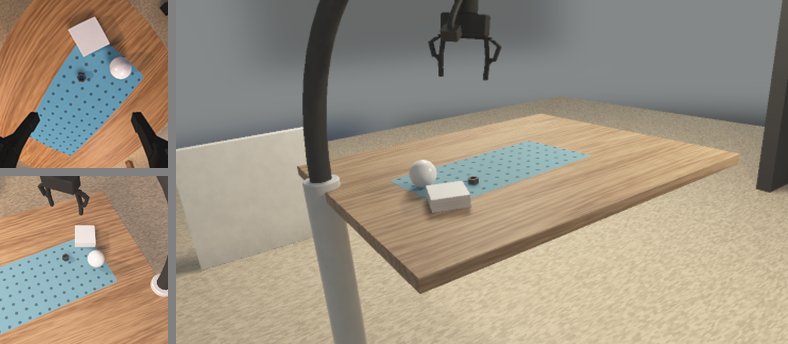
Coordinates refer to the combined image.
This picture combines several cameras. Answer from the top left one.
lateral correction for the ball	right
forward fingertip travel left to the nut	24.2 centimetres
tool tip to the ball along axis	20.5 centimetres
